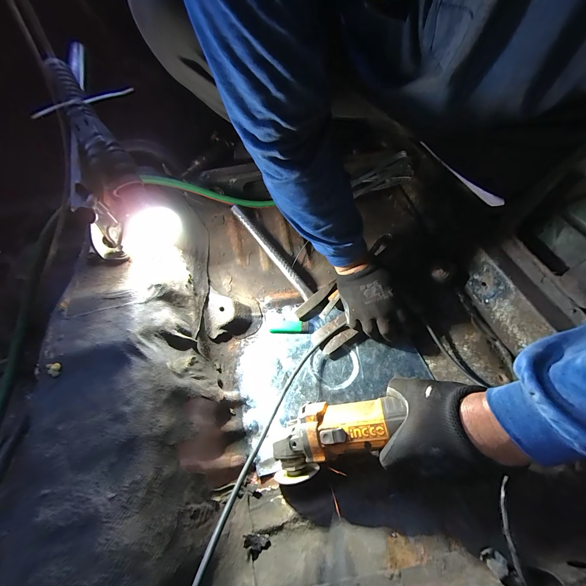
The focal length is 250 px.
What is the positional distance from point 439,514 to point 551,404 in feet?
0.772

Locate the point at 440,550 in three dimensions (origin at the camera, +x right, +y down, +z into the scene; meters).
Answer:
(0.169, 0.297, 0.289)

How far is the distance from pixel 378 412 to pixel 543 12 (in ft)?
1.216

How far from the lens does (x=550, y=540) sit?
0.295 metres

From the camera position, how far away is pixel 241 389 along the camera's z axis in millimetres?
432

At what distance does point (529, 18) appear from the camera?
0.170m

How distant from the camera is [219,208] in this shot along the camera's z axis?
0.590 meters

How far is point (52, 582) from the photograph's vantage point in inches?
7.90

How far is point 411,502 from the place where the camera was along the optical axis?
337mm

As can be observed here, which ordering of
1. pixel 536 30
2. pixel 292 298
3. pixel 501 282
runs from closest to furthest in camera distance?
1. pixel 536 30
2. pixel 501 282
3. pixel 292 298

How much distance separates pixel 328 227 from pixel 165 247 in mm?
257

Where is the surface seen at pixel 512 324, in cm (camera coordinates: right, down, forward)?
(35.2, 5.1, 40.3)

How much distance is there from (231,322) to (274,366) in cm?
11.4

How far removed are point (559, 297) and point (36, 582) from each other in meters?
0.657

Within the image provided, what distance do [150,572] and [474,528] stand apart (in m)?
0.347

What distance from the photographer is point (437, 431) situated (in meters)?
0.250

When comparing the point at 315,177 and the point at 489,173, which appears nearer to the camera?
the point at 315,177

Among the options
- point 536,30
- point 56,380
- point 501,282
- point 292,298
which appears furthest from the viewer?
point 292,298

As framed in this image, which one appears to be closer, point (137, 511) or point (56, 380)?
point (137, 511)

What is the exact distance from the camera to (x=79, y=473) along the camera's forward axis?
0.235 m

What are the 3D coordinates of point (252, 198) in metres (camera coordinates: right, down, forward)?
(-0.097, -0.228, 0.603)

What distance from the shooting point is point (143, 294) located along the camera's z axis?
333 mm
